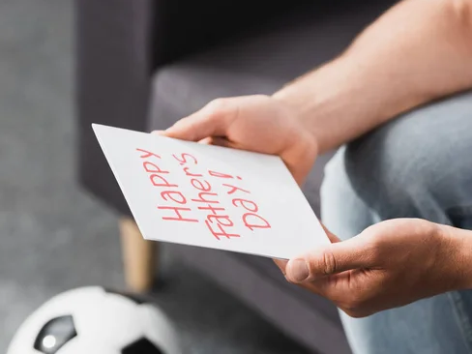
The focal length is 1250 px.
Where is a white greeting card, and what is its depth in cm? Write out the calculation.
Position in the image: (211, 195)
Opposite edges: (97, 137), (327, 238)
Apparent size = sqrt((327 - 97)**2 + (238 - 137)**2) = 251 px
True size ~ 21.6 cm
Depth = focal length * true size / apparent size = 1250 * 21.6 / 251 = 107.6 cm
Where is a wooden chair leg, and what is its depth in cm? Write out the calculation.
Position in the image: (137, 257)
Opposite edges: (129, 218), (144, 291)
Apparent size = sqrt((144 - 129)**2 + (291 - 218)**2) = 75 px
True size ~ 9.4 cm
Depth = focal length * true size / apparent size = 1250 * 9.4 / 75 = 156.7 cm
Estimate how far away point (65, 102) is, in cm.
190.4
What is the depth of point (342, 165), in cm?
120.2
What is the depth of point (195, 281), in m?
1.625
